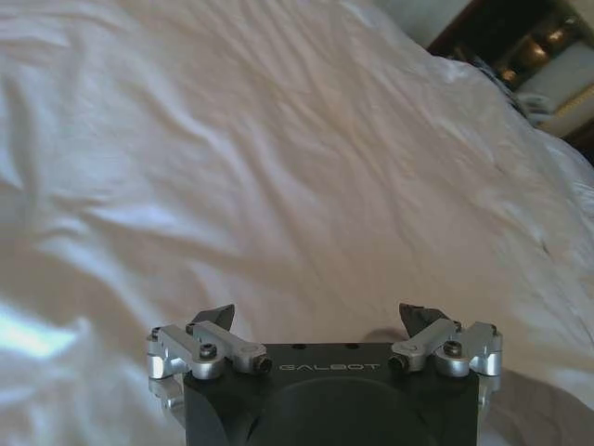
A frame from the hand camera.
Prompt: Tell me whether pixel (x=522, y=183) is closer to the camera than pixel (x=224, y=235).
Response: No.

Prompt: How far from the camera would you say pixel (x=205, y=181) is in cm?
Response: Approximately 34.9 cm.

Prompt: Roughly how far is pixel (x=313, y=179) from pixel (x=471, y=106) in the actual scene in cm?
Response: Approximately 109.8 cm.

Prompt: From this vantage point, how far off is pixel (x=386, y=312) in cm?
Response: Approximately 42.2 cm.

